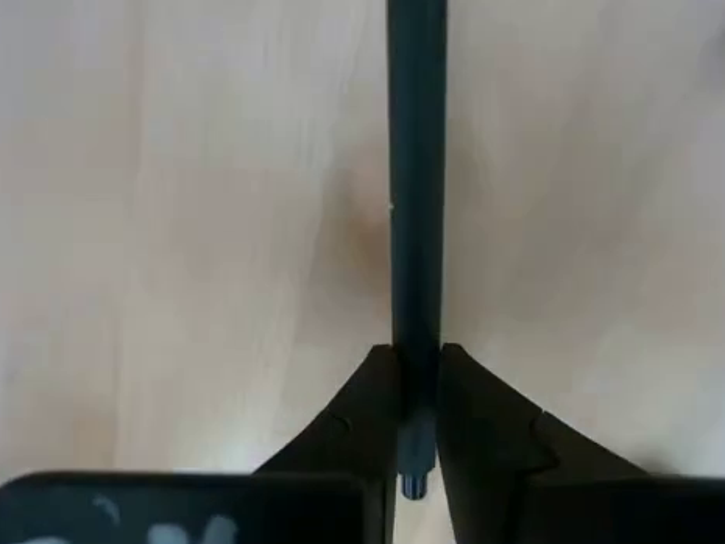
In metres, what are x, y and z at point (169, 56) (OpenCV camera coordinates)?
(-0.045, -0.050, 0.116)

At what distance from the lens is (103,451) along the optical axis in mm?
151

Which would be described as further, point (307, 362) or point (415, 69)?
point (307, 362)

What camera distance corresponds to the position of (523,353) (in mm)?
124

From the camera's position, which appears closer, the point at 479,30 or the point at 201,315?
the point at 479,30

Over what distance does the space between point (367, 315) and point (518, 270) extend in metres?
0.04

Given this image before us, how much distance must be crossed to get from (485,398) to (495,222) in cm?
5.1

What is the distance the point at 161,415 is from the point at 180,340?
2.6 centimetres

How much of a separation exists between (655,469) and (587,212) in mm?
70

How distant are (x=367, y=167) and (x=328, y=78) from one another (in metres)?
0.02

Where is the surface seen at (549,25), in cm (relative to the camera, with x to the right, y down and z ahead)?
(3.8, -5.0, 10.4)

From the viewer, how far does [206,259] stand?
12.9 cm

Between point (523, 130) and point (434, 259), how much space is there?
35mm

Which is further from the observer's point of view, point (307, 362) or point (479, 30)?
point (307, 362)

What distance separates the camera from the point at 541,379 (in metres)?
0.12

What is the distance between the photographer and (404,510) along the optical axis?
141mm

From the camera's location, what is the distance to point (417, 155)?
0.326ft

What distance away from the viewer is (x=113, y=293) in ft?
0.44

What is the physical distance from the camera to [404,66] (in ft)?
0.31

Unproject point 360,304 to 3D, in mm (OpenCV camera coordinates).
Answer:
(0, 8, 126)

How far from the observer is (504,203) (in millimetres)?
115
